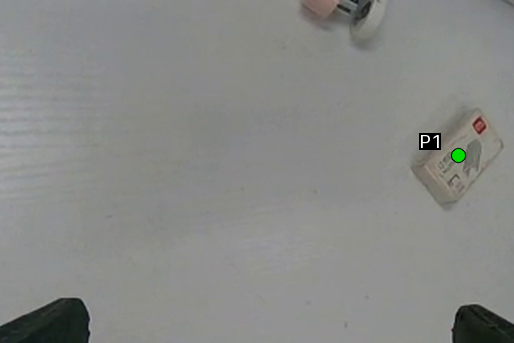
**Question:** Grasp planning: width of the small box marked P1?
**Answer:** 3.3 cm

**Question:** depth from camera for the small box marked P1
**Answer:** Roughly 35.1 cm from the viewpoint.

